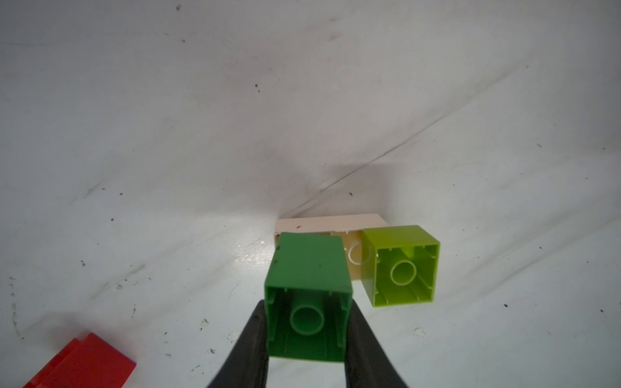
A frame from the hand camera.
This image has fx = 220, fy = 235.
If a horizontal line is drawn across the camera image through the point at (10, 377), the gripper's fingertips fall above it.
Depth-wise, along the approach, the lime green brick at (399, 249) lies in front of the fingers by 2.1cm.
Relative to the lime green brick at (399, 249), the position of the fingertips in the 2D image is lower.
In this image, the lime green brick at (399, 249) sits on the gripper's right.
